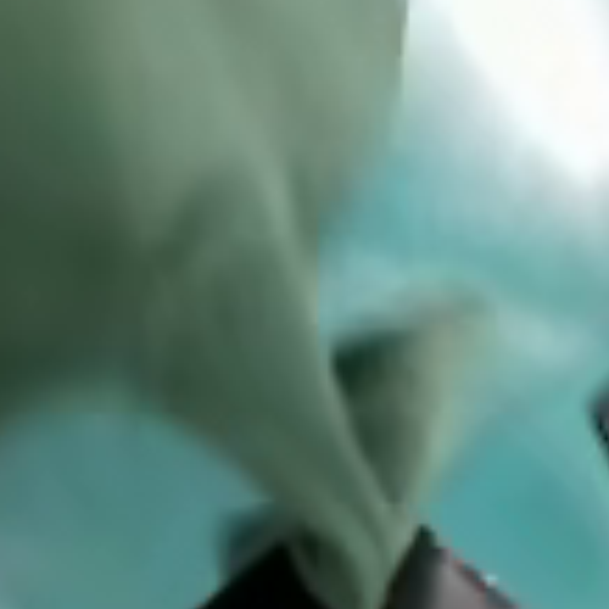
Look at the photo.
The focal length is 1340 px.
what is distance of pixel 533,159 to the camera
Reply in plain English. Seen from the camera, pixel 533,159 lies at a depth of 50.5 cm.
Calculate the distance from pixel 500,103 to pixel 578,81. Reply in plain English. The estimated distance from pixel 578,81 to pixel 500,103 is 3.9 cm.
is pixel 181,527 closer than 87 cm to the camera yes
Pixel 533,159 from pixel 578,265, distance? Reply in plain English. Measured point to point, pixel 533,159 and pixel 578,265 are 4.6 cm apart.
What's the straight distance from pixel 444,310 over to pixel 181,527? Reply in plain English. The 3D distance between pixel 444,310 and pixel 181,527 comes to 12.5 cm.
